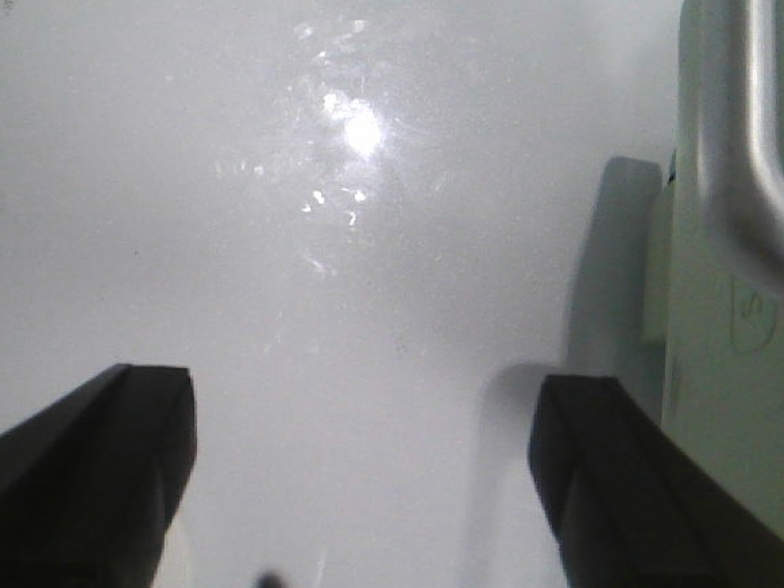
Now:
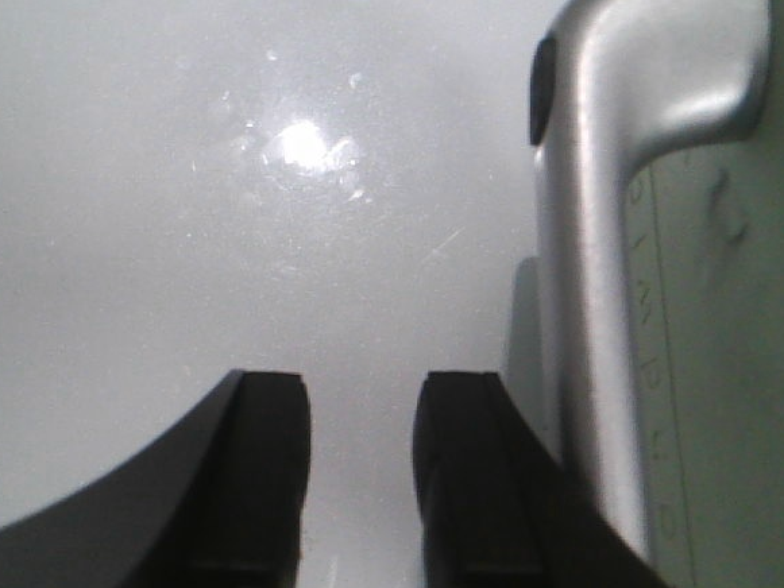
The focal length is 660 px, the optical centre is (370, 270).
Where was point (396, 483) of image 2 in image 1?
[482, 318]
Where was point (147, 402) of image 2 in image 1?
[286, 217]
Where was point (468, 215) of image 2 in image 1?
[573, 115]
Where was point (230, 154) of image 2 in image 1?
[375, 33]
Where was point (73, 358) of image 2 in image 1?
[230, 172]
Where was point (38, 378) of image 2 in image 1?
[200, 182]
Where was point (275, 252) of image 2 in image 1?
[404, 118]
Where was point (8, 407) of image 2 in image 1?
[174, 201]
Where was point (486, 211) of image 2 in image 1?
[589, 114]
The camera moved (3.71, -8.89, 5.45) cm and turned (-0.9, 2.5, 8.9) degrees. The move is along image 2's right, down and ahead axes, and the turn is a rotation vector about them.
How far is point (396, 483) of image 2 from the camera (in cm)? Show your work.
Same point in image 1: (482, 318)
Lens distortion: small
Corrected for the turn = (482, 318) rotated by (0.9, -2.5, -8.9) degrees = (458, 292)
Disparity in y = 292 - 483 = -191 px
Pixels from centre = 292 - 270 = 22 px
Depth = (focal length * move down - pixels from centre * move ahead) / disparity = (660 * (-8.89) - 22 * 5.45) / (-191) = (-5867.4 - 119.9) / (-191) = -5987.3 / (-191) = 31.3 cm
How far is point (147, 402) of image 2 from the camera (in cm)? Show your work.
Same point in image 1: (286, 217)
Lens distortion: small
Corrected for the turn = (286, 217) rotated by (0.9, -2.5, -8.9) degrees = (248, 222)
Disparity in y = 222 - 402 = -180 px
Pixels from centre = 222 - 270 = -48 px
Depth = (focal length * move down - pixels from centre * move ahead) / disparity = (660 * (-8.89) - (-48) * 5.45) / (-180) = (-5867.4 - (-261.6)) / (-180) = -5605.8 / (-180) = 31.1 cm
